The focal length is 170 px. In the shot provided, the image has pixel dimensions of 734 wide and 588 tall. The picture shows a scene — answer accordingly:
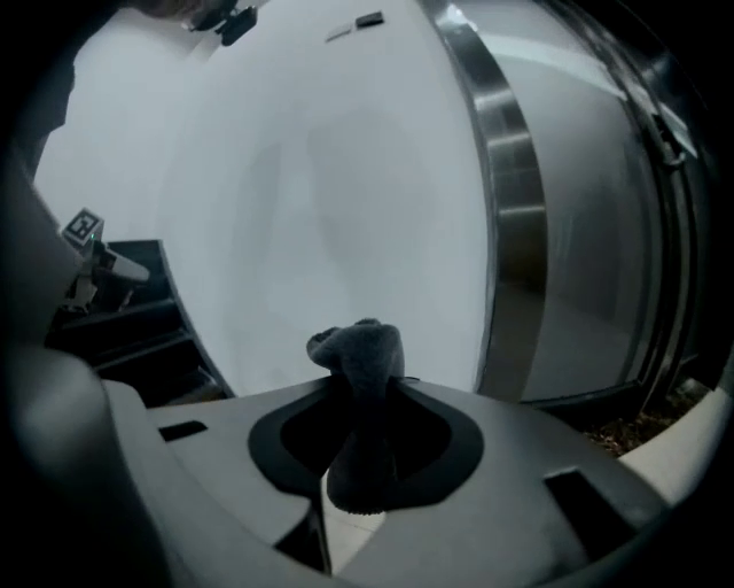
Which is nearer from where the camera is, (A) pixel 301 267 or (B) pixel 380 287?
(B) pixel 380 287

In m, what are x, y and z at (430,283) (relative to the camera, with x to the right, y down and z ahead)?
(0.094, -0.008, 0.253)

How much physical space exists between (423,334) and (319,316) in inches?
7.76

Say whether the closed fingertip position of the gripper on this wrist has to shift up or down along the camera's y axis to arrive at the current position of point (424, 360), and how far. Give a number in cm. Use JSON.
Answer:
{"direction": "down", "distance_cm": 6.6}

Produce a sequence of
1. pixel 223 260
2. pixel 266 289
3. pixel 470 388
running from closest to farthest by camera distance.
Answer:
pixel 470 388 < pixel 266 289 < pixel 223 260

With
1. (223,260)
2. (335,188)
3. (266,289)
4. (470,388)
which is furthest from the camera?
(223,260)

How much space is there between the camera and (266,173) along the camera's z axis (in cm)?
35.2

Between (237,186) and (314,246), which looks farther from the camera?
(237,186)

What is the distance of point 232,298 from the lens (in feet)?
1.448

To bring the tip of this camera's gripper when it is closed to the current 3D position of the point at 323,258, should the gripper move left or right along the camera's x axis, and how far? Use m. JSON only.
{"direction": "left", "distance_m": 0.076}

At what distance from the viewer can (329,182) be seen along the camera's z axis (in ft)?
0.958

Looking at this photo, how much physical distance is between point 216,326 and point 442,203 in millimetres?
768

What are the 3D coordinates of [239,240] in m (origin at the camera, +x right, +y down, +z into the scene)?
(-0.364, -0.134, 0.409)

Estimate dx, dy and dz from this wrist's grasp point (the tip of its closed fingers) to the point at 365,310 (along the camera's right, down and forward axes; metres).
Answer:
(0.001, -0.015, 0.188)

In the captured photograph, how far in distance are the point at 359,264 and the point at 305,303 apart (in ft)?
0.466

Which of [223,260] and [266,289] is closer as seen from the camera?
[266,289]

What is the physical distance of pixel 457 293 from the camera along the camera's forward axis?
24.1 cm

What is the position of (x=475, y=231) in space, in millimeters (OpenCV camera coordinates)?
(155, -83, 221)

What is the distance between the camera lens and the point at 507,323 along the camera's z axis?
0.202 meters

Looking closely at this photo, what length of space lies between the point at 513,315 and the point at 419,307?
0.139 metres

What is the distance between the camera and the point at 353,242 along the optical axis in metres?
0.288

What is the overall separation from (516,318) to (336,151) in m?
0.418

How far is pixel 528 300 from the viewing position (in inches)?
7.45

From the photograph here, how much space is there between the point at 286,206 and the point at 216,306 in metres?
0.454

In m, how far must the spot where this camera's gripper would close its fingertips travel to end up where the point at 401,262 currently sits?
0.193

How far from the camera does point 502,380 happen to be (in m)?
0.206

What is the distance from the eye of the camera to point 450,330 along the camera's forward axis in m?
0.250
